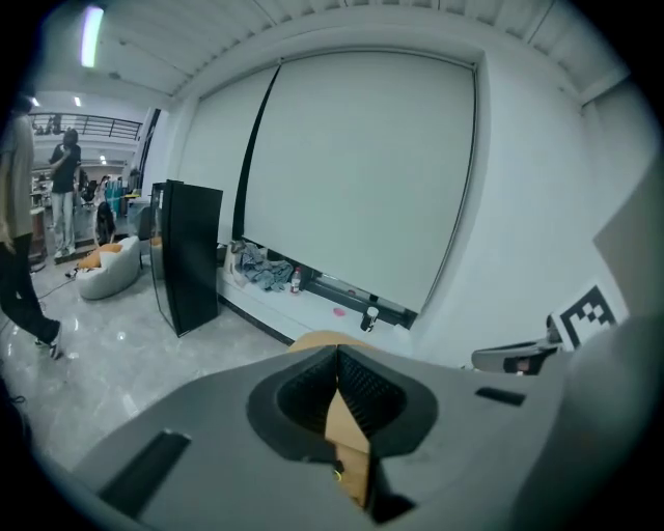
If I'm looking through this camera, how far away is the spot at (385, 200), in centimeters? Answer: Its depth is about 86.7 centimeters.
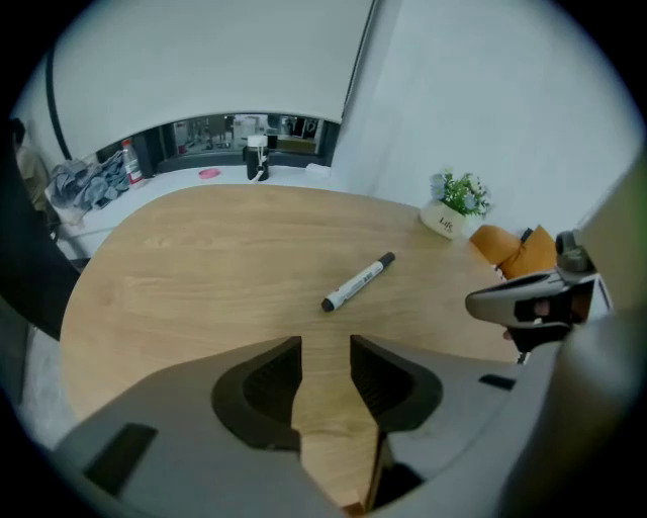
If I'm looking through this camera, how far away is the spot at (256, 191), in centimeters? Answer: Its depth is about 31.4 centimeters.
